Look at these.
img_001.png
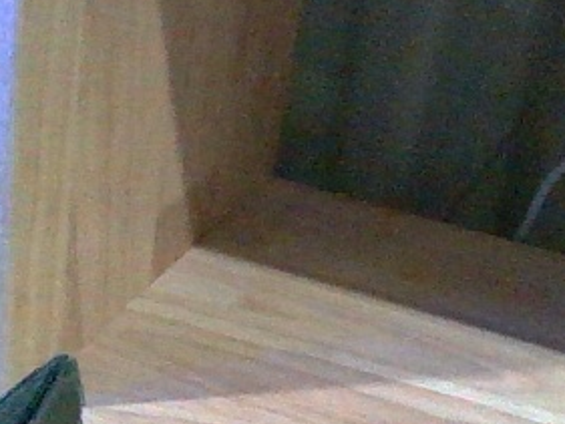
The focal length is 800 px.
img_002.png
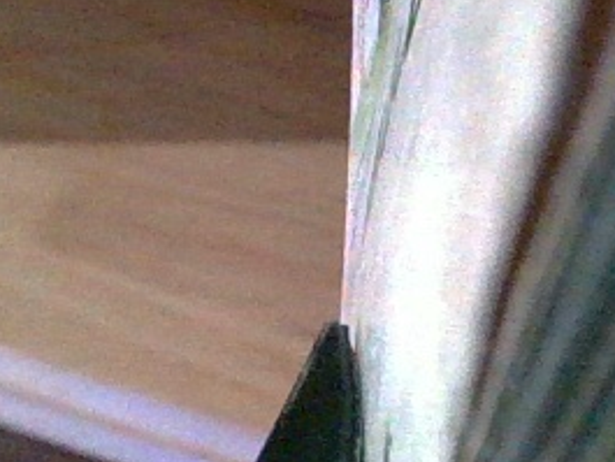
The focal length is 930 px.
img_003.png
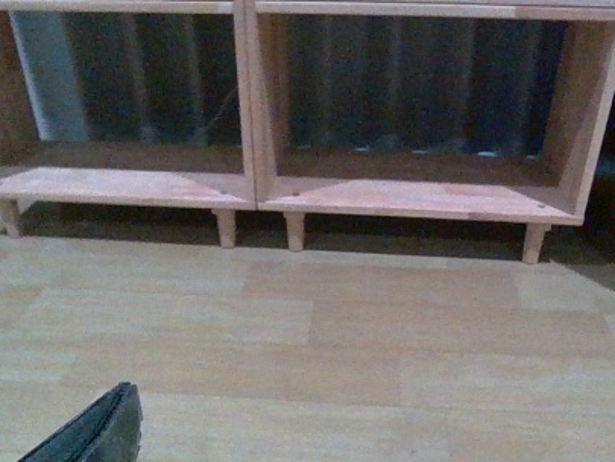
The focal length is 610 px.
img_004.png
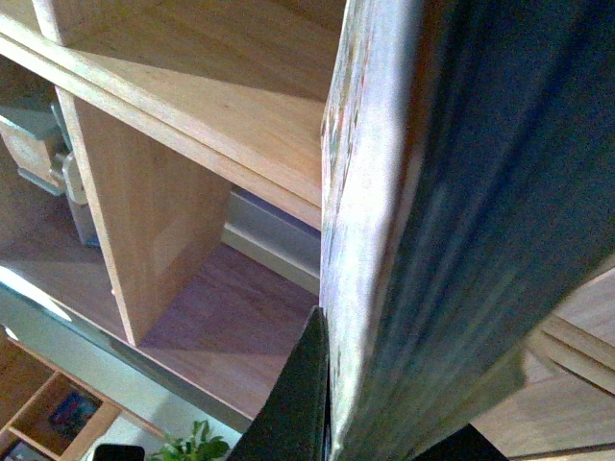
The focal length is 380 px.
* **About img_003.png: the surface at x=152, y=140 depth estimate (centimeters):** 144.0
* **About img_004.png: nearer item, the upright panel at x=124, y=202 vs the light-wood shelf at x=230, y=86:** light-wood shelf
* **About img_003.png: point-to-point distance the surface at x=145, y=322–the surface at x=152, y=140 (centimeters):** 58.8
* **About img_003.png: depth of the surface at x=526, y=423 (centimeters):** 78.8
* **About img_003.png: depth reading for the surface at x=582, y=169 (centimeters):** 106.0
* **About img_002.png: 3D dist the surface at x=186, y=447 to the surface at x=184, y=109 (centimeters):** 12.5
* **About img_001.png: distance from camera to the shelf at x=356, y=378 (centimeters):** 35.6
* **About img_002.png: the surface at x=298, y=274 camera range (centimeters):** 28.9
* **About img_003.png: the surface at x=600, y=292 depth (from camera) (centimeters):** 104.9
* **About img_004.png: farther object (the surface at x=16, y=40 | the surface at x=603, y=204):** surface at x=16, y=40
